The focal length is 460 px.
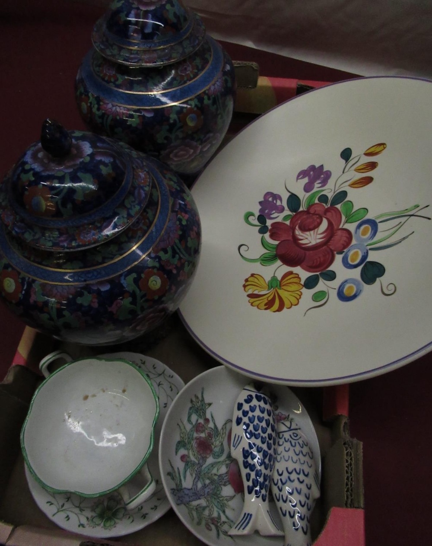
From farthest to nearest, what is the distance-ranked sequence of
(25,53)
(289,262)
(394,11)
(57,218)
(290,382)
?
(25,53) → (394,11) → (289,262) → (290,382) → (57,218)

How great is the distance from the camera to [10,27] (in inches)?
54.4

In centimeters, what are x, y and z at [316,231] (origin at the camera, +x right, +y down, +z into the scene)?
(15, -6, 70)

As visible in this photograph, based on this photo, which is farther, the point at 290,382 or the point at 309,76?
the point at 309,76

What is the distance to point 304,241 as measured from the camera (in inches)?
27.5

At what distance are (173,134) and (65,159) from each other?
21cm

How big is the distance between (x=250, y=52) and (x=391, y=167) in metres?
0.85

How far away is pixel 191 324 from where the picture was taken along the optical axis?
628mm

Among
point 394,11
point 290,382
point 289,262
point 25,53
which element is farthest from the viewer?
point 25,53

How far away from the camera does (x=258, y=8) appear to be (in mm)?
1267

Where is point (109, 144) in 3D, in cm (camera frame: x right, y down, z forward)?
(-10, -13, 45)

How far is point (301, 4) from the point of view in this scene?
1.21 m

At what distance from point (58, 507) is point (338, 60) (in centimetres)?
127

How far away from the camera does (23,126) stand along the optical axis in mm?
1164

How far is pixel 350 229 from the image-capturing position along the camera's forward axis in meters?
0.68

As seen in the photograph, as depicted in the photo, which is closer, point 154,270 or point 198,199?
point 154,270

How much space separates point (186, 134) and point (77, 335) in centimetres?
30

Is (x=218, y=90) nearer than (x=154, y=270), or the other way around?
(x=154, y=270)

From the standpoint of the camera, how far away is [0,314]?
88 centimetres

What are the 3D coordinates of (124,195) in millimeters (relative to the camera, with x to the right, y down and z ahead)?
(-87, -74, 435)

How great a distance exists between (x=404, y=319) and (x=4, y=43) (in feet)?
4.48

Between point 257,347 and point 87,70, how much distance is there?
1.43 feet

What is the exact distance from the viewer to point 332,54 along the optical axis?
1292 millimetres
